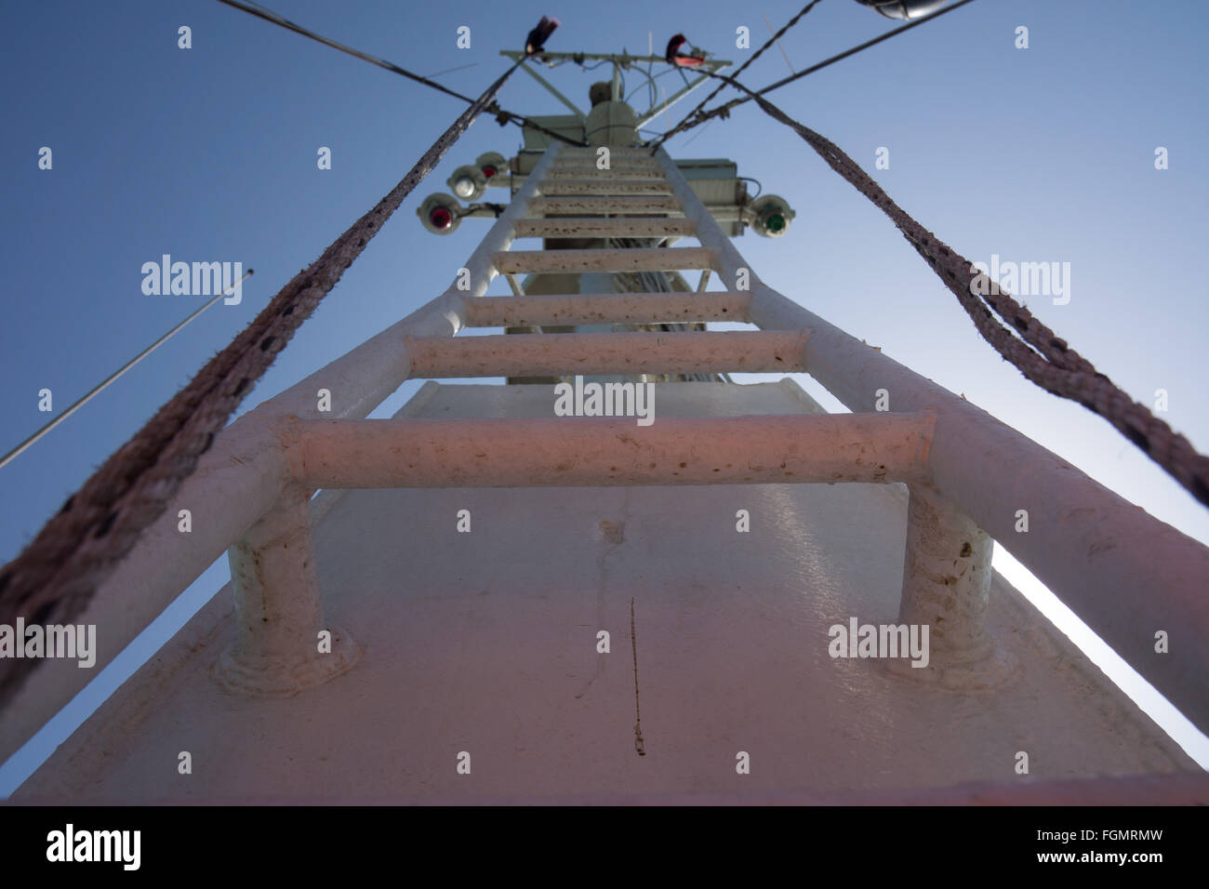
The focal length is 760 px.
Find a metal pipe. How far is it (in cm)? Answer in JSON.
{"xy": [616, 449], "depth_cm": 42.7}
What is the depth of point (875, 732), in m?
0.43
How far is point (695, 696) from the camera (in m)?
0.46
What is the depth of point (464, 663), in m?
0.48
